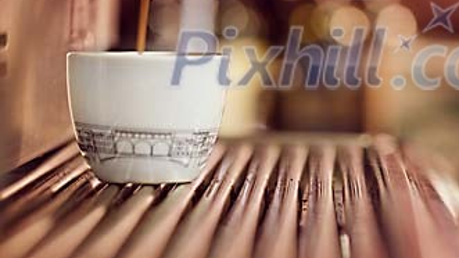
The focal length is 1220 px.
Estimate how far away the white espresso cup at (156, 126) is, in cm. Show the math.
Edge pixels: (69, 112), (223, 112)
Actual size ≈ 6.8 cm
Apparent size = 223 - 69 = 154 px
Distance from the camera = focal length × actual size / apparent size = 1220 × 6.8 / 154 = 53.9 cm
